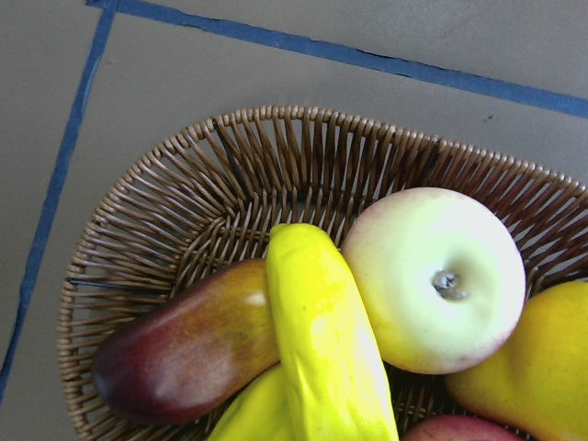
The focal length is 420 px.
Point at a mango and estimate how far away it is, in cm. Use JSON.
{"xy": [183, 354], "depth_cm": 18.8}
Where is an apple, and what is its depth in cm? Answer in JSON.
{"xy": [431, 276], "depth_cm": 16.2}
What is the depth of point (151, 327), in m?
0.194
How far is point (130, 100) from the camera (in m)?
0.266
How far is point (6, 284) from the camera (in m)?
0.273
